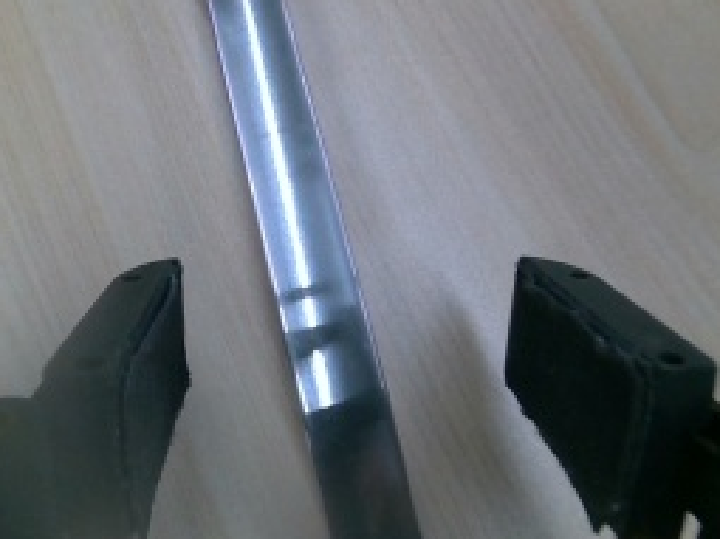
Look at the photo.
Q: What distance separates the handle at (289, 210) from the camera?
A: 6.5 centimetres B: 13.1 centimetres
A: B: 13.1 centimetres
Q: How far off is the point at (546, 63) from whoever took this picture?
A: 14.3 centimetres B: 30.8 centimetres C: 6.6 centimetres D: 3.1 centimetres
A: A: 14.3 centimetres
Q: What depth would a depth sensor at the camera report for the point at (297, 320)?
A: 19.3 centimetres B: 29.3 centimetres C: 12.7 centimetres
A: C: 12.7 centimetres
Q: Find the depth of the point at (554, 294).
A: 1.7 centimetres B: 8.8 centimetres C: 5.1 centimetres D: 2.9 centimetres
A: B: 8.8 centimetres
